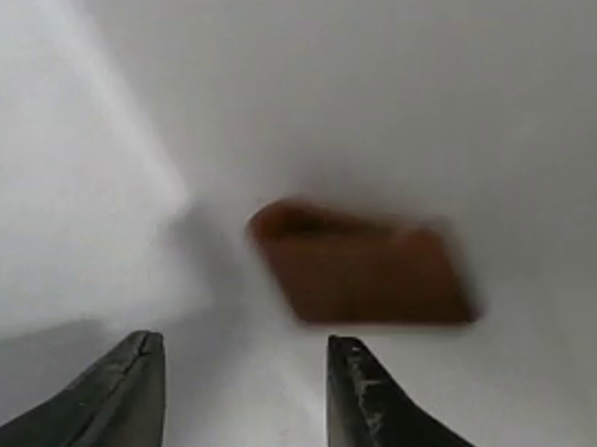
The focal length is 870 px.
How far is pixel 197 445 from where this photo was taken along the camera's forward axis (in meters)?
0.176

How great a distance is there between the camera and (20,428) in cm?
9.7

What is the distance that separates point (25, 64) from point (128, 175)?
27 millimetres

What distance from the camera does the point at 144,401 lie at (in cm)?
12.9

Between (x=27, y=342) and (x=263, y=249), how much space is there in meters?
0.048

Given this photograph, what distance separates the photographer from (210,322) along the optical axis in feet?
0.569

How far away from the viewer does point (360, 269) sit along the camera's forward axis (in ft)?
0.546

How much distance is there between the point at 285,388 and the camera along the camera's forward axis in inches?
7.50

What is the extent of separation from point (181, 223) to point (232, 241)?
0.47 inches

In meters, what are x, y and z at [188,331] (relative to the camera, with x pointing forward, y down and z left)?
(0.170, 0.021, 0.022)

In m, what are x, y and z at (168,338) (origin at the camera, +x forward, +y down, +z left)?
(0.167, 0.022, 0.025)

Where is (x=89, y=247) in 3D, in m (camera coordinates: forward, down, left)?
(0.153, 0.004, 0.037)

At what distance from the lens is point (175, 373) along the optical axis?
0.169m

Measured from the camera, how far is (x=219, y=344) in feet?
0.577

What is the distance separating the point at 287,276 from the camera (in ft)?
0.564
